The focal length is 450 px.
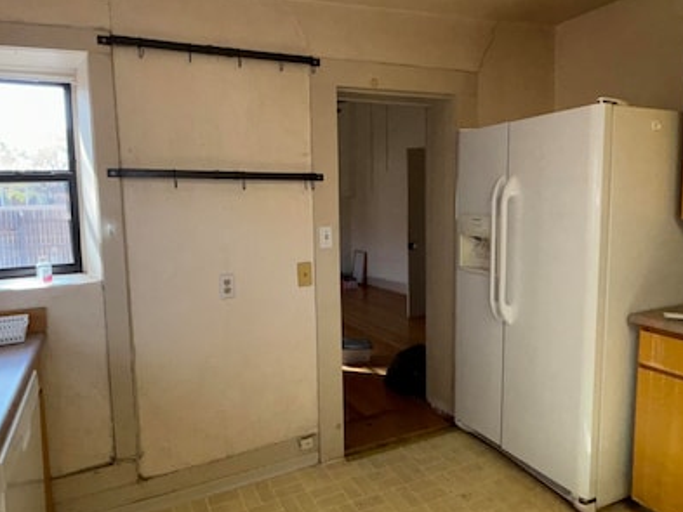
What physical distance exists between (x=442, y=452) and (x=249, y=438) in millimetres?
1148

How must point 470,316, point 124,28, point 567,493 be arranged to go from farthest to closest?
point 470,316 → point 567,493 → point 124,28

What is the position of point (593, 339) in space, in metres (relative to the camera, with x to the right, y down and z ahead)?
(1.10, 0.37, 2.11)

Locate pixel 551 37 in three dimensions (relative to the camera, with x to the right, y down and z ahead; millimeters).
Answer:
(1372, -1458, 3067)

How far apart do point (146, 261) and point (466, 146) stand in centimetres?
188

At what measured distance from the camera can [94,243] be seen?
2.06 metres

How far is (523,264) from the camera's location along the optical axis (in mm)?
2383

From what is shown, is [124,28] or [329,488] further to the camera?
[329,488]

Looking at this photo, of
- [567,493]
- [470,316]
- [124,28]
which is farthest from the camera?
[470,316]

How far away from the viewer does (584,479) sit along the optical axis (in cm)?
219

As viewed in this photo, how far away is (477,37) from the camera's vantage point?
2.78m

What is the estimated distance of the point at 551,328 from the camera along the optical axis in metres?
2.27

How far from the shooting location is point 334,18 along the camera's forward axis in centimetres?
238

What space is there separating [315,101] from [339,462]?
203 cm

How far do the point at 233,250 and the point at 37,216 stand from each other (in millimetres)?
1022

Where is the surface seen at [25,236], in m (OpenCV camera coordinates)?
(-1.62, -0.10, 2.14)

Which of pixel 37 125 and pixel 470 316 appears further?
pixel 470 316

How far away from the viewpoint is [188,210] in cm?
214

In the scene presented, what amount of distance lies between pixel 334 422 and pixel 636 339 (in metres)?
1.57

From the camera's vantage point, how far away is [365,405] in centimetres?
332

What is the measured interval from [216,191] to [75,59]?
0.88 meters

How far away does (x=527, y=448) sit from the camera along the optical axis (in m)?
2.46

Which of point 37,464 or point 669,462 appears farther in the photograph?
point 669,462
